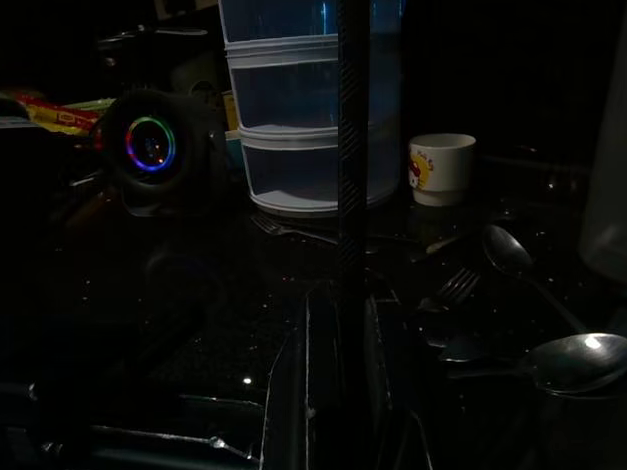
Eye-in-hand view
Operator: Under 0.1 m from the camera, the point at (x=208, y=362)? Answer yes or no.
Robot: No.
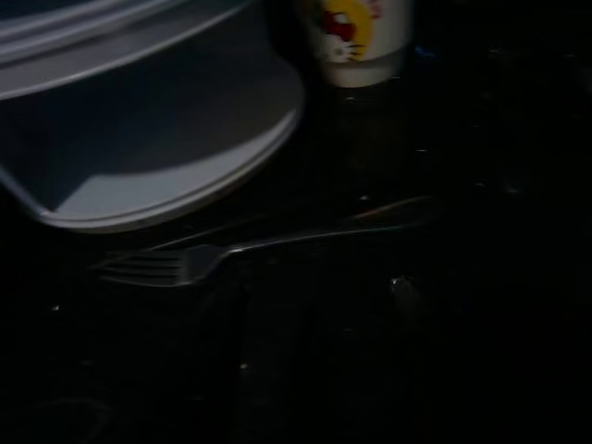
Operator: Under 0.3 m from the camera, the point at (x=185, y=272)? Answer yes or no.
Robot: Yes.
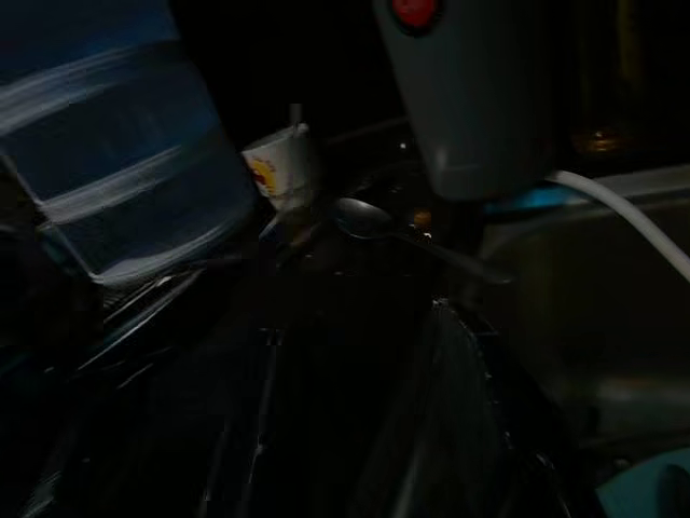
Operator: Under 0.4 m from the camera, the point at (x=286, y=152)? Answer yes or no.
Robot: No.
